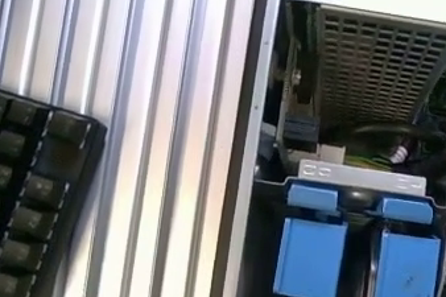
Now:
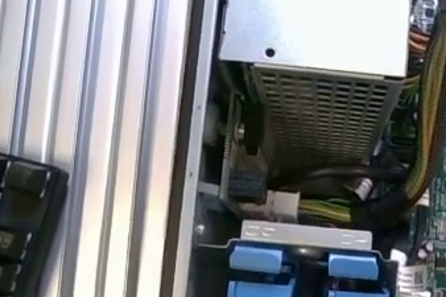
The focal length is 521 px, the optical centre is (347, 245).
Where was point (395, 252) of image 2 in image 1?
hidden
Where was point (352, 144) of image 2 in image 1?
[397, 106]
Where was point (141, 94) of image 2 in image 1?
[182, 54]
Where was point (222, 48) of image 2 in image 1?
out of view
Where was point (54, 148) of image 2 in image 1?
[93, 101]
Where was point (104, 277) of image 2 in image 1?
[137, 232]
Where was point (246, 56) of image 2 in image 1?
out of view
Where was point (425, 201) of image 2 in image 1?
out of view
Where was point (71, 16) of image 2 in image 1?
out of view
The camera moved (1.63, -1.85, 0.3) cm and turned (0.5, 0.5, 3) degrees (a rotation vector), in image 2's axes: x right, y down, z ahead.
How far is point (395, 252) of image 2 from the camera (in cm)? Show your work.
Same point in image 1: hidden, so can't triangulate
Estimated depth ≈ 25.5 cm
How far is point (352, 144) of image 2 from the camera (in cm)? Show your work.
Same point in image 1: (397, 106)
Lens distortion: small
Without the rotation = (397, 106) rotated by (-0.5, -0.5, -3) degrees = (385, 109)
Shift in y = 109 − 144 = -35 px
Pixels from centre = 109 − 245 = -136 px
Depth = (focal length × move down − pixels from centre × move ahead) ÷ shift = (521 × (-1.85) − (-136) × 0.3) ÷ (-35) = (-963.85 − (-40.8)) ÷ (-35) = -923.05 ÷ (-35) = 26.4 cm
